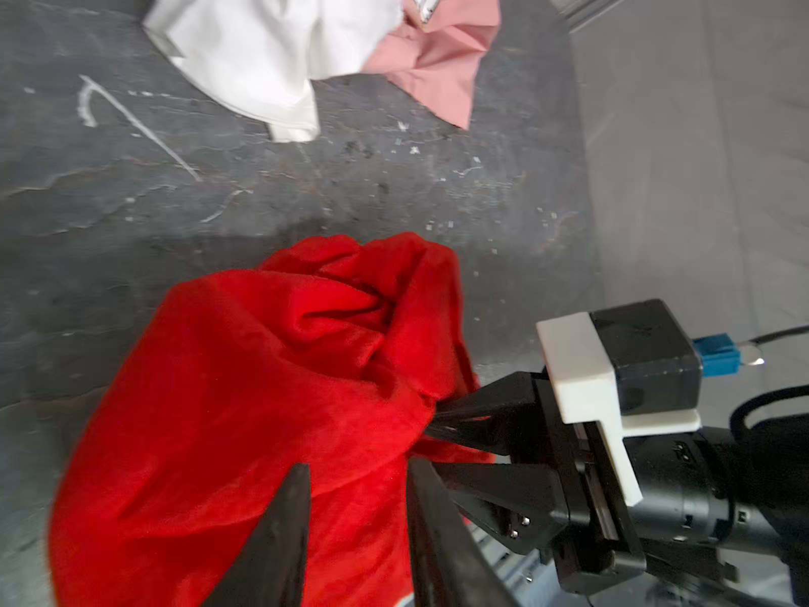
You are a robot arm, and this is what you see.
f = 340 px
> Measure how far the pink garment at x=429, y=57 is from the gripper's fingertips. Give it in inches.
14.2 inches
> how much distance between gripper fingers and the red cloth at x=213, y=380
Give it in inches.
3.1 inches
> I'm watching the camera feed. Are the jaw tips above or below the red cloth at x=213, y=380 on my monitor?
below
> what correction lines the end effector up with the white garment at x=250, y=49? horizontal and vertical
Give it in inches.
left by 2.6 inches and up by 4.7 inches
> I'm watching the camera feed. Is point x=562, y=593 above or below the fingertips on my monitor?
below
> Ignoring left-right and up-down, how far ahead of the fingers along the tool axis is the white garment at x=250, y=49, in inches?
7.7 inches
